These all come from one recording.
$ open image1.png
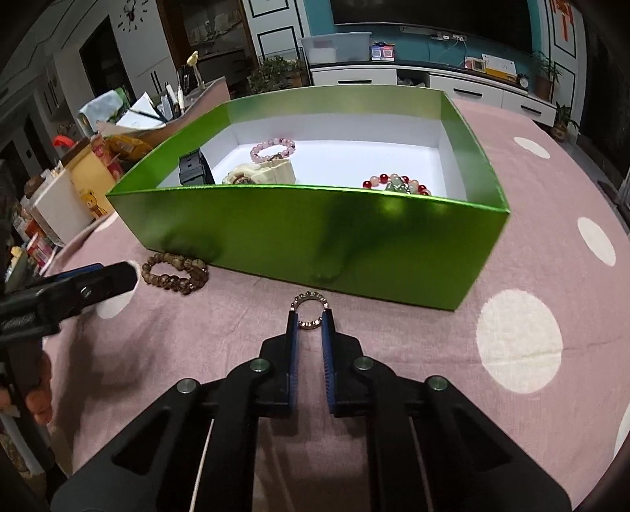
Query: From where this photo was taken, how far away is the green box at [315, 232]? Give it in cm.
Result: I'd estimate 10.6 centimetres.
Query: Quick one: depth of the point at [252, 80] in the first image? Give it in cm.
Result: Roughly 151.5 centimetres from the viewpoint.
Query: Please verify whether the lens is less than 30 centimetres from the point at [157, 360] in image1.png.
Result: yes
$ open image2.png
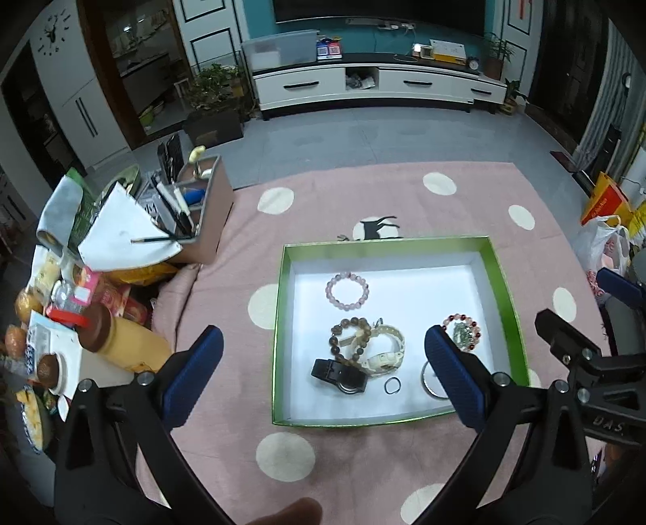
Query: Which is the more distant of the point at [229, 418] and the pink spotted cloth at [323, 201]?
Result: The pink spotted cloth at [323, 201], it's more distant.
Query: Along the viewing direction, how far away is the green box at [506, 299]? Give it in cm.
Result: Around 24.0 centimetres.
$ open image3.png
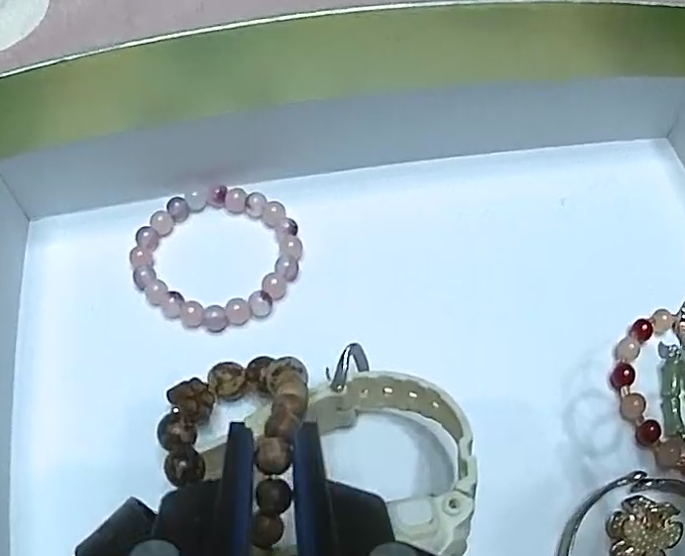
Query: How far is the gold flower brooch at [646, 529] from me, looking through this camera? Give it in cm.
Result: 15.1 centimetres.
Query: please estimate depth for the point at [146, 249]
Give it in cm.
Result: Estimated at 20.3 centimetres.
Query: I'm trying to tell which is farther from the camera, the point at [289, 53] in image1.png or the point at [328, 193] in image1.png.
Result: It's the point at [289, 53] in image1.png.
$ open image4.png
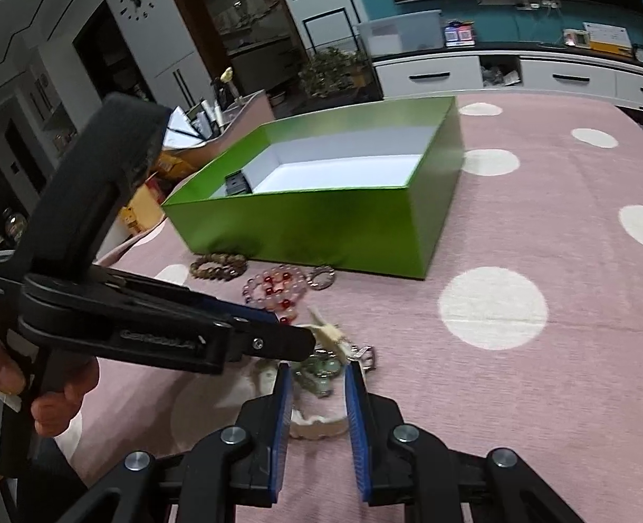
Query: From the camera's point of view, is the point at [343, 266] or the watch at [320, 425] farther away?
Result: The farther one is the point at [343, 266].
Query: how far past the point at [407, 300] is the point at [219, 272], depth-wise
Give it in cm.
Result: 9.2 centimetres farther.
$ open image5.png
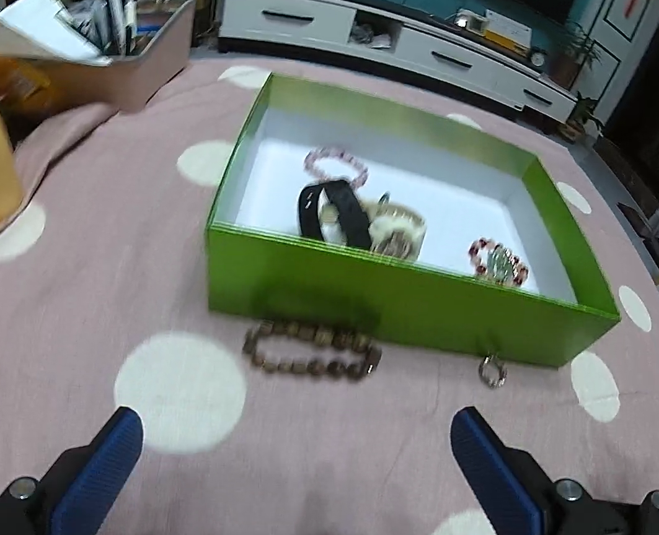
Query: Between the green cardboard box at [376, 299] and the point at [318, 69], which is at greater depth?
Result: The point at [318, 69], by depth.
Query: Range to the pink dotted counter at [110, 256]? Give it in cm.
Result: 22.8 centimetres.
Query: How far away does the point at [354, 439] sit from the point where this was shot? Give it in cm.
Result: About 19.3 centimetres.
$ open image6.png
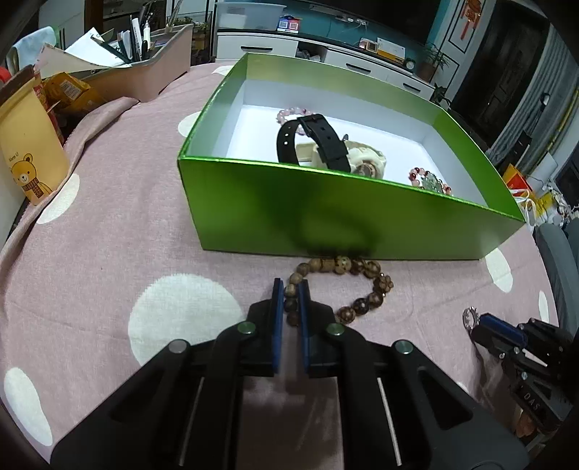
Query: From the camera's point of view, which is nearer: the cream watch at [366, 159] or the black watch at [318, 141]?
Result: The black watch is closer to the camera.
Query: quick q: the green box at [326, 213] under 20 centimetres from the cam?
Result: yes
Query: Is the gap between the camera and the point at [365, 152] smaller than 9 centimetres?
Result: no
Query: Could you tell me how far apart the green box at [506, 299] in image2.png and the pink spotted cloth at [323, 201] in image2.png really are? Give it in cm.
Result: approx 33.5 centimetres
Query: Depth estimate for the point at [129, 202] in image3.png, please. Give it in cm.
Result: It's 21.5 centimetres away.
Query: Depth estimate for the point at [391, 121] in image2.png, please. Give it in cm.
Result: The camera is 146.4 centimetres from the point at [391, 121] in image2.png.
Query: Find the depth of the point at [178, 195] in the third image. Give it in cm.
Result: 21.6 centimetres, roughly.
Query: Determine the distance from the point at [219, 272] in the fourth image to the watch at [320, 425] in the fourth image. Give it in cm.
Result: 19.6 centimetres or so.
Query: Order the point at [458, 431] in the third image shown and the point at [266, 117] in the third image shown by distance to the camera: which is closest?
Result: The point at [458, 431] in the third image shown, I think.
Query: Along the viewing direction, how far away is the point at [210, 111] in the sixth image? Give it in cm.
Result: Around 10.7 centimetres.
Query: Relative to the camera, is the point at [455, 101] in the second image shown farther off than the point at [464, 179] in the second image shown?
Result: yes
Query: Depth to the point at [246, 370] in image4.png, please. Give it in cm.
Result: Somewhere near 21.1 centimetres.
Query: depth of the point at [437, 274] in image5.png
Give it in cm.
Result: Its depth is about 18.5 centimetres.
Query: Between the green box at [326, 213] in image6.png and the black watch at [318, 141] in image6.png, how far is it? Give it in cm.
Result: Around 4.8 centimetres, point to point.
